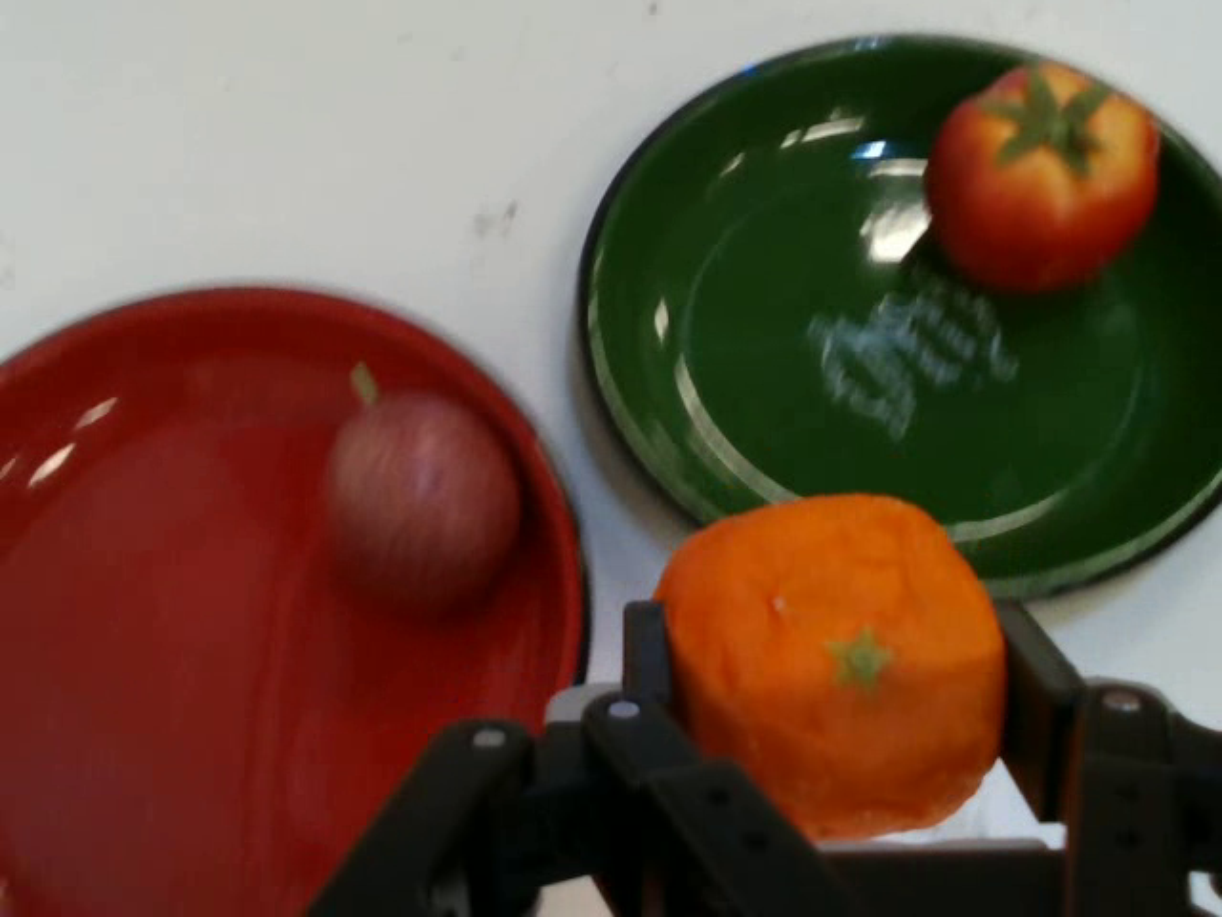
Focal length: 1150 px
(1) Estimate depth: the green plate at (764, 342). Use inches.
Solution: 16.2 in.
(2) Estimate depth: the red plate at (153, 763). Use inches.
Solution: 14.4 in.
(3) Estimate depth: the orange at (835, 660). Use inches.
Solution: 6.1 in.
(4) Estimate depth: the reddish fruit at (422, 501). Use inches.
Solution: 13.3 in.
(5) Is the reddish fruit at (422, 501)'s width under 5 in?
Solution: Yes.
